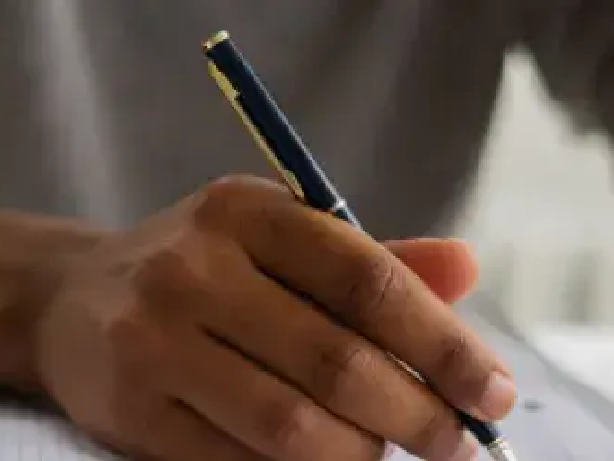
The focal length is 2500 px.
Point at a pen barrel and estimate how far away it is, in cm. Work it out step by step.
Pixel: (277, 131)
Edges: (214, 43), (353, 224)
Size in the image = √((353 - 214)² + (224 - 43)²) = 228 px
Real size ≈ 6.1 cm
Depth = focal length × real size / size in the image = 2500 × 6.1 / 228 = 66.9 cm
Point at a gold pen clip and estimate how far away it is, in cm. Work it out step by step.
Pixel: (246, 118)
Edges: (205, 43), (299, 198)
Size in the image = √((299 - 205)² + (198 - 43)²) = 181 px
Real size ≈ 4.9 cm
Depth = focal length × real size / size in the image = 2500 × 4.9 / 181 = 67.7 cm
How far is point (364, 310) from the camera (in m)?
0.667
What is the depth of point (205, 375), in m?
0.677
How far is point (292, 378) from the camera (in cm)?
67.3
